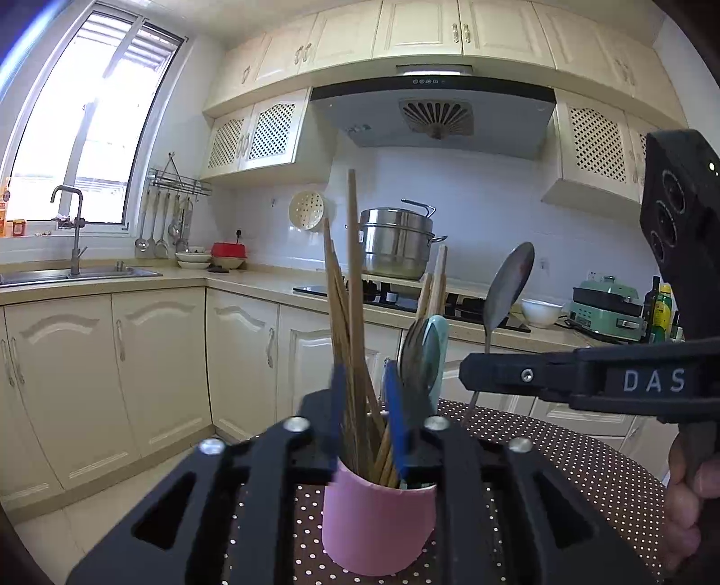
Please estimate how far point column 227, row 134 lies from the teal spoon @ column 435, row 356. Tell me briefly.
Roughly 161.7 cm in a straight line.
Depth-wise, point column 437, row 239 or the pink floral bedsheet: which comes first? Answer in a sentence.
I can't tell, because I don't see any pink floral bedsheet.
